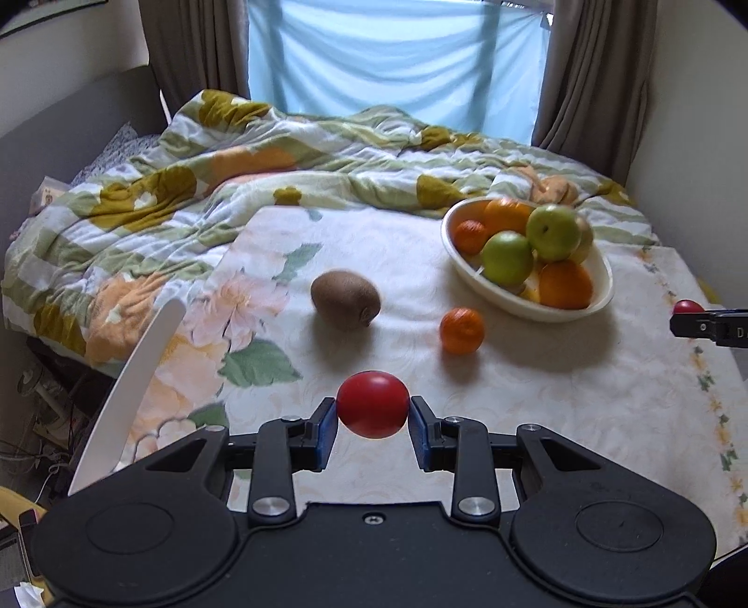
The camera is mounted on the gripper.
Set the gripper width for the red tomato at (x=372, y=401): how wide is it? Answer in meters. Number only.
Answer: 0.03
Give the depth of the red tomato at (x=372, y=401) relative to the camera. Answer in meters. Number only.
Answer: 0.13
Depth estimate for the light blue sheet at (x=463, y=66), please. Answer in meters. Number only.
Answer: 1.14
